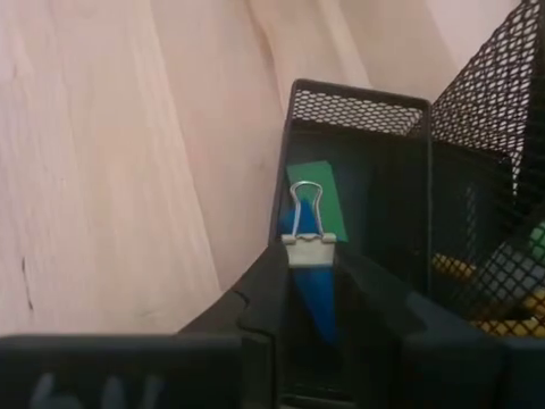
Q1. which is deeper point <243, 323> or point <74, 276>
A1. Point <74, 276>.

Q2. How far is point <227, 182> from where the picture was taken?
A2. 0.161 m.

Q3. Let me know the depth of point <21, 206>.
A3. 0.154 m.

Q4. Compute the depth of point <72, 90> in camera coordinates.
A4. 0.167 m.

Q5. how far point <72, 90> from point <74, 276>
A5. 0.084 m.

